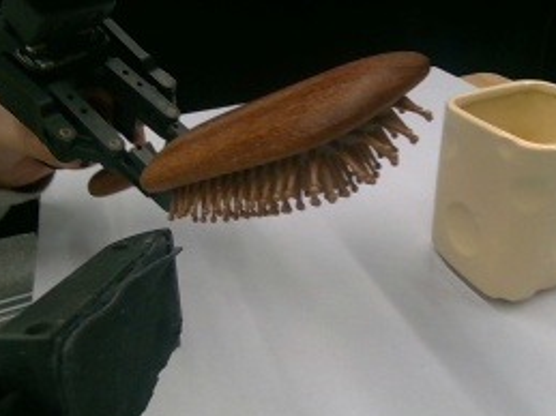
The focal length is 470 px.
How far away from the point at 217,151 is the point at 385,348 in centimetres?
15.3

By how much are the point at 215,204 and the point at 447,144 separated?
148mm

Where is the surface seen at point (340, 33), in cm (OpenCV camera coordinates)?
(16.7, -46.1, 122.8)

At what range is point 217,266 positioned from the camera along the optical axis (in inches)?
13.03

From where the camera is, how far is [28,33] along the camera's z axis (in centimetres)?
24.2

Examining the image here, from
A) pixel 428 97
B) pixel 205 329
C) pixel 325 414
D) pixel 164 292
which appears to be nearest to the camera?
pixel 164 292

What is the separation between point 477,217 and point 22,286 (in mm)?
1364

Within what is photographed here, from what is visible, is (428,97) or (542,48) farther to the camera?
(542,48)

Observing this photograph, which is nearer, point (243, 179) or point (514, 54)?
point (243, 179)

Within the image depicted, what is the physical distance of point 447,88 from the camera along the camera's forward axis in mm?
570

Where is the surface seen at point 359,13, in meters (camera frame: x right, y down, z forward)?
(0.215, -0.508, 1.210)

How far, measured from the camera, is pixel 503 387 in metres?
0.23

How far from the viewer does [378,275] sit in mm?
304

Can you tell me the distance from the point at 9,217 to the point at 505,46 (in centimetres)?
152.4

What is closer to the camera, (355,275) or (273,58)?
(355,275)

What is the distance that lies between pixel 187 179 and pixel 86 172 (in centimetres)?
30.9

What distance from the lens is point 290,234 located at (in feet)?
1.15

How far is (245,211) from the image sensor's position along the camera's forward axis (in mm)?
184

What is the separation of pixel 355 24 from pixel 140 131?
1.06m

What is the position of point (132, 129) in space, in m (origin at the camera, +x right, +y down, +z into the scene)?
(-0.086, -0.047, 0.297)

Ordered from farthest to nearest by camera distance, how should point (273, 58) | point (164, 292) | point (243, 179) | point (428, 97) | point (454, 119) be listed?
point (273, 58)
point (428, 97)
point (454, 119)
point (243, 179)
point (164, 292)

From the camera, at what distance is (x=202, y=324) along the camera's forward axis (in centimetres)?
28.7

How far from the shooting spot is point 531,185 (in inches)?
8.53
